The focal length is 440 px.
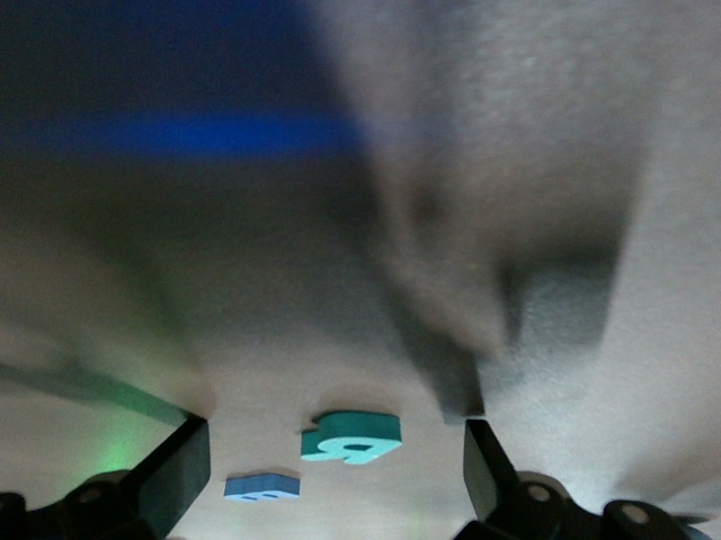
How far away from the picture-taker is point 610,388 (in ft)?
0.404

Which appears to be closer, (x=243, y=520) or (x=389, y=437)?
(x=389, y=437)

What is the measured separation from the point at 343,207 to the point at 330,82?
19 mm

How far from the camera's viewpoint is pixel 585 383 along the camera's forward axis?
11.9cm

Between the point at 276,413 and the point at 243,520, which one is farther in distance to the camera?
the point at 243,520

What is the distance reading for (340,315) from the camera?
8.6 cm

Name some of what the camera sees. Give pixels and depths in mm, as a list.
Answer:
- teal letter (350, 437): 131 mm

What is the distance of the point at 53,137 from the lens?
51 millimetres

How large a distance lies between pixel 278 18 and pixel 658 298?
8.3 cm

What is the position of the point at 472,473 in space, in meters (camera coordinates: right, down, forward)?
(0.034, 0.063, 0.137)

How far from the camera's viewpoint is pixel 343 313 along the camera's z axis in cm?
8.5

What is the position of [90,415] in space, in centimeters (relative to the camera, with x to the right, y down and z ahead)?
(-8.4, 4.3, 13.2)

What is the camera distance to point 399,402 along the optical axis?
0.129m

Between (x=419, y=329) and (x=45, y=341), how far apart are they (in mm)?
79

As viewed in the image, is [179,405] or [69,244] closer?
[69,244]

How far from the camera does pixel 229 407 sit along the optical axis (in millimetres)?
130

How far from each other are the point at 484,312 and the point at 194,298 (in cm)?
5.5

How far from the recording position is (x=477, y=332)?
0.093 meters
